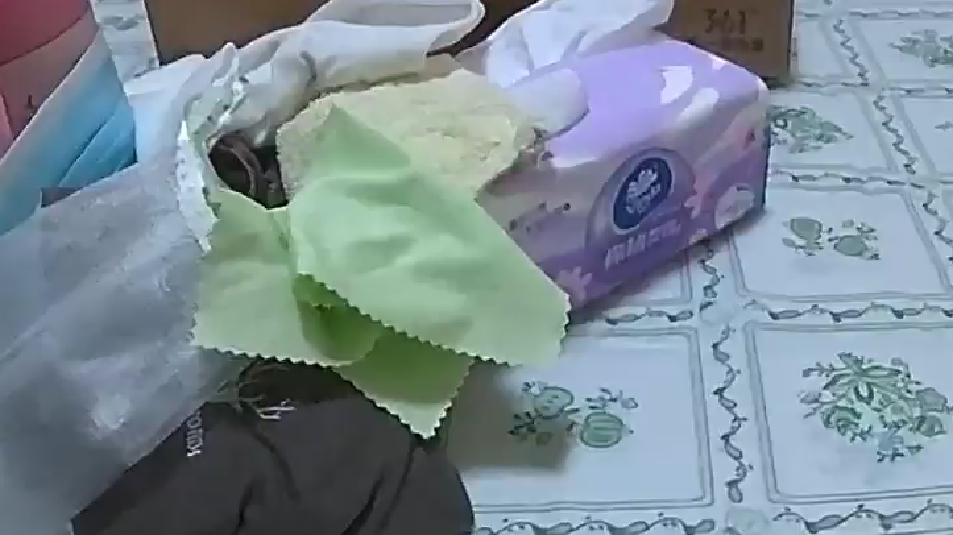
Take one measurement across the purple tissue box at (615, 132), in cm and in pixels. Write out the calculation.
True size ≈ 7.9 cm
Edges: (572, 60), (685, 249)
Size in pixels = √((685 - 572)² + (249 - 60)²) = 220 px
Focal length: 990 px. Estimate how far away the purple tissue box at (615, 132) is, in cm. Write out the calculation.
Distance from the camera = focal length · true size / size in pixels = 990 · 7.9 / 220 = 35.5 cm
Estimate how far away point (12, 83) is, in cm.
32.8
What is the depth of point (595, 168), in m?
0.312
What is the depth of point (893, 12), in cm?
51.6
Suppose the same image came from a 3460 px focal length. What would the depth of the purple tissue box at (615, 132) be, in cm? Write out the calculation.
Distance from the camera = focal length · true size / size in pixels = 3460 · 7.9 / 220 = 124.2 cm
